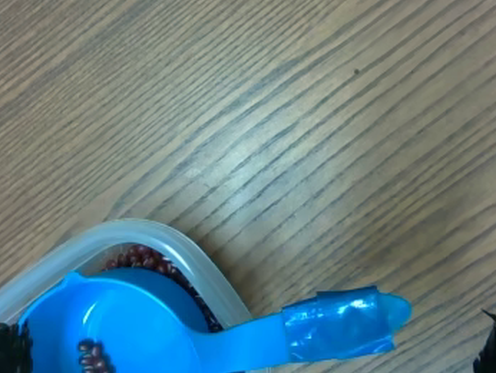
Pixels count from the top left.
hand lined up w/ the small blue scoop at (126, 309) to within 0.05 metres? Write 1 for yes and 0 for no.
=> 0
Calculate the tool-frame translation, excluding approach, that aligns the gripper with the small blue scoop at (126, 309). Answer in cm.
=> 6.7 left, 8.7 down
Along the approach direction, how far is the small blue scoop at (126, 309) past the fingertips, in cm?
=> 11.4
